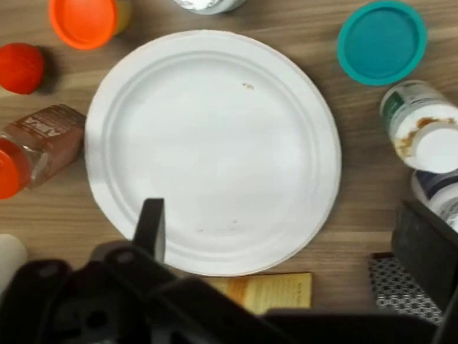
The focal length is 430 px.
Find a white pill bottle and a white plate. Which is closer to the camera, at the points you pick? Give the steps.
White pill bottle: at (428, 125), depth ≈ 24.3 cm
White plate: at (212, 136), depth ≈ 36.9 cm
Comparison: 24.3 < 36.9
Closer: white pill bottle
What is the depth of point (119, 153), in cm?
39.2
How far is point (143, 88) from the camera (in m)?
0.36
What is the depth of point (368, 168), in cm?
34.6
